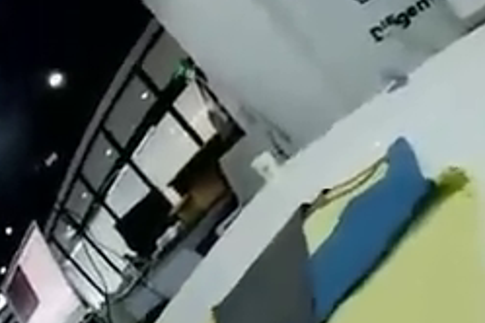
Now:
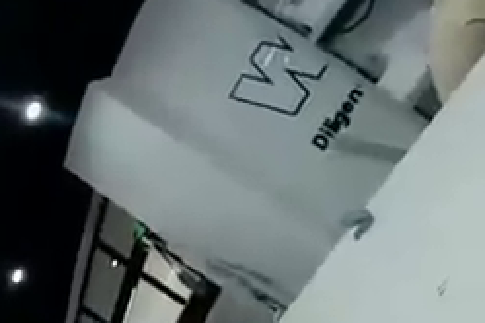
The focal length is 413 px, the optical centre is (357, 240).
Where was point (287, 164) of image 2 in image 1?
[341, 42]
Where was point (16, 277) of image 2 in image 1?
[54, 80]
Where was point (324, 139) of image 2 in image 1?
[382, 31]
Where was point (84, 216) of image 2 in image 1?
[134, 41]
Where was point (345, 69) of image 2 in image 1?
out of view
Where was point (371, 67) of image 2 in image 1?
out of view
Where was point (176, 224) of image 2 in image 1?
[221, 65]
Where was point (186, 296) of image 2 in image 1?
[205, 137]
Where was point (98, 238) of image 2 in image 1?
[139, 65]
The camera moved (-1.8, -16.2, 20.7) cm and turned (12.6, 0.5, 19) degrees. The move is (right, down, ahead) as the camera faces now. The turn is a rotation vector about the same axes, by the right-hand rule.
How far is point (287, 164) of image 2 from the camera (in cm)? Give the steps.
In image 1: (341, 42)
Lens distortion: too large to triangulate
Depth ≈ 268.6 cm
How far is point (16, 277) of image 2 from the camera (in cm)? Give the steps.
In image 1: (54, 80)
Lens distortion: too large to triangulate
Depth ≈ 257.0 cm
